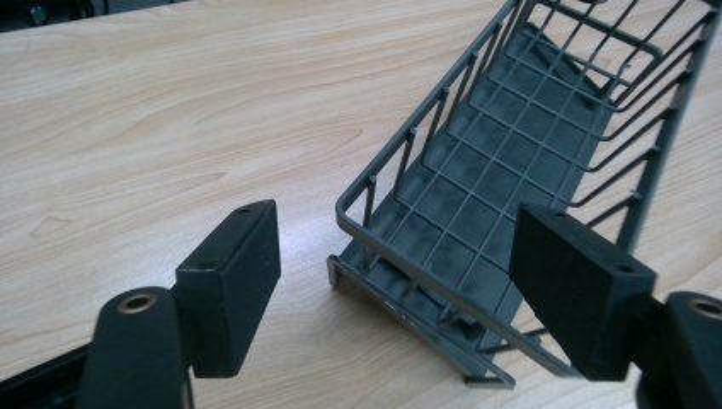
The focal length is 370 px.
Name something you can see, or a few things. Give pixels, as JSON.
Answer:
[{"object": "dark grey wire basket", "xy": [520, 171]}]

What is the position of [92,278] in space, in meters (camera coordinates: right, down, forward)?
(-0.149, 0.042, 0.205)

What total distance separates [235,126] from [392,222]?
0.129 m

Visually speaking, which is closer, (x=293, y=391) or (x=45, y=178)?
(x=293, y=391)

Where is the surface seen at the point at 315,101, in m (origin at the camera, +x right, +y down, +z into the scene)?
(-0.032, -0.075, 0.269)

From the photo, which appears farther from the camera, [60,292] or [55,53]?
[55,53]

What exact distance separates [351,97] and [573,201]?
0.171m

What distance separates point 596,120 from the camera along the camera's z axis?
264 mm

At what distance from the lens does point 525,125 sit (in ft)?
0.842

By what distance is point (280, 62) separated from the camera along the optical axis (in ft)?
0.933

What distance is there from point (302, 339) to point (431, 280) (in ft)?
0.315

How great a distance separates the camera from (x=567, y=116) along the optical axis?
26.4cm

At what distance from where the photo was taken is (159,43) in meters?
0.285

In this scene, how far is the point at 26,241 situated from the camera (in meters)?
0.212

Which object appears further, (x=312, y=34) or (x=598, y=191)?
(x=312, y=34)

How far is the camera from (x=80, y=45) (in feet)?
0.918

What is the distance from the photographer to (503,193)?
0.231m

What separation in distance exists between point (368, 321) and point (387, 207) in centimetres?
6.6
